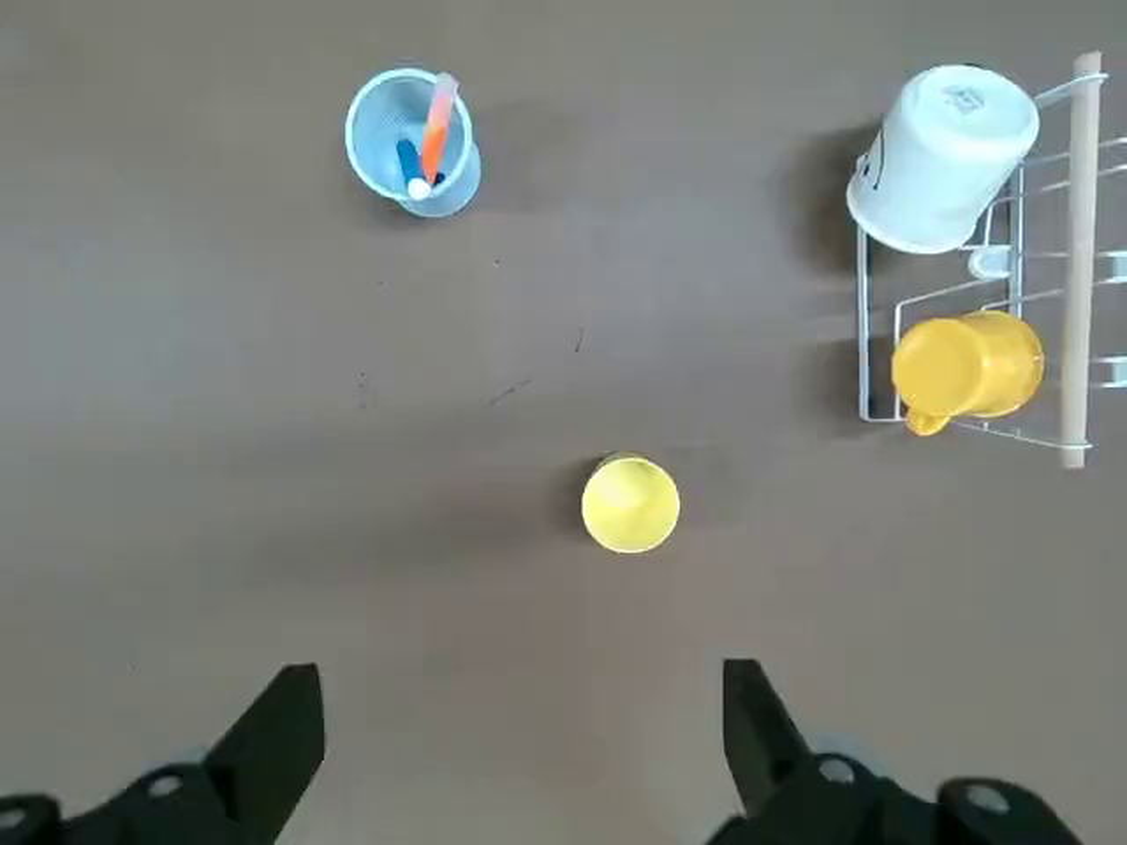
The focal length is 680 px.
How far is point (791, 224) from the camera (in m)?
0.575
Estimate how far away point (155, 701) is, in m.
0.657
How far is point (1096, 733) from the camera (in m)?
0.643
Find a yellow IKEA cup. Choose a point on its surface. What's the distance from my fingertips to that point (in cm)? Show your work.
Where the fingertips would meet: pixel (528, 664), depth ~ 15.6 cm
Yellow IKEA cup: pixel (629, 504), depth ~ 54.3 cm
Ahead = object depth - fingertip depth = 54.3 - 15.6 = 38.7 cm
Right of the fingertips ~ 5.9 cm
Down from the fingertips ~ 0.8 cm
Straight-line distance = sqrt(ahead**2 + right**2 + down**2) = sqrt(38.7**2 + 5.9**2 + 0.8**2) = 39.2 cm
